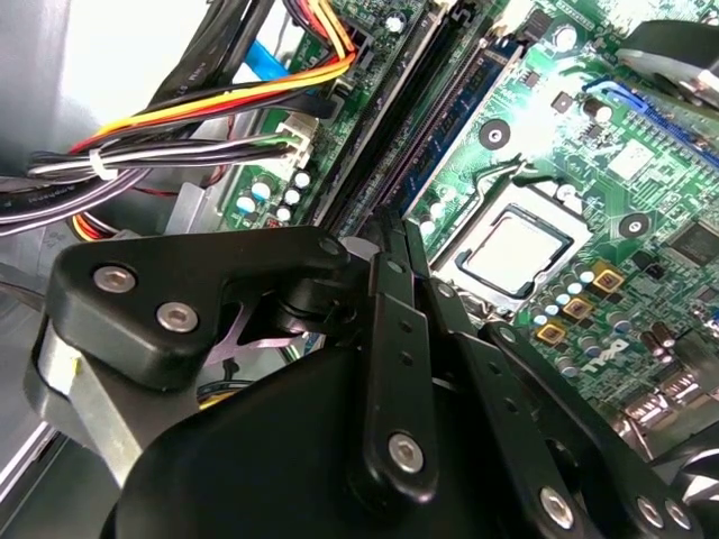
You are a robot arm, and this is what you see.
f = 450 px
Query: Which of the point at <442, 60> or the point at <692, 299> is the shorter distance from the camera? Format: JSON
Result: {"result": "point at <442, 60>"}
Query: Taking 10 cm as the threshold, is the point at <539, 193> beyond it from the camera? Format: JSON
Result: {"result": true}
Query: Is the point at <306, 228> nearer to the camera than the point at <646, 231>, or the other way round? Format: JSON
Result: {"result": "point at <306, 228>"}
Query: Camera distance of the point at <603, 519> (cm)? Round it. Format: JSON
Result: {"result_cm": 8}
